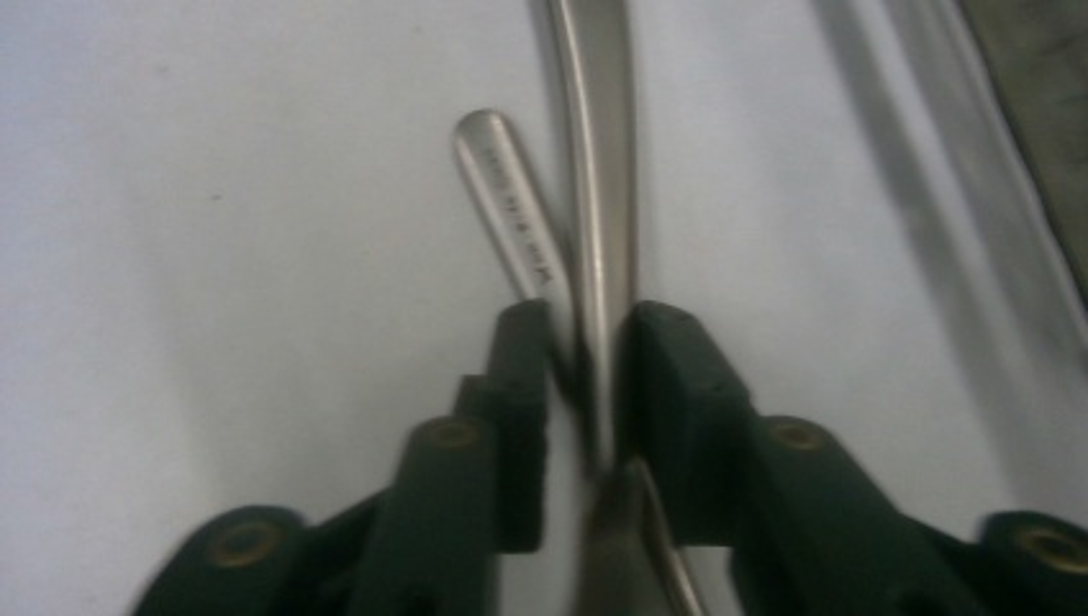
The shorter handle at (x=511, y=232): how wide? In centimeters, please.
1.3 centimeters.
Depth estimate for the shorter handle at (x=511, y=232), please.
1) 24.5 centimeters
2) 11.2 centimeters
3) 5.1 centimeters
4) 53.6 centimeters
2
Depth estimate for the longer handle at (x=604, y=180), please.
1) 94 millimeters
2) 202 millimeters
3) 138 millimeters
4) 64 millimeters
1
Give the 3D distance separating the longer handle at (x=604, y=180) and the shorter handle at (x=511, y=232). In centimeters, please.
2.5 centimeters.
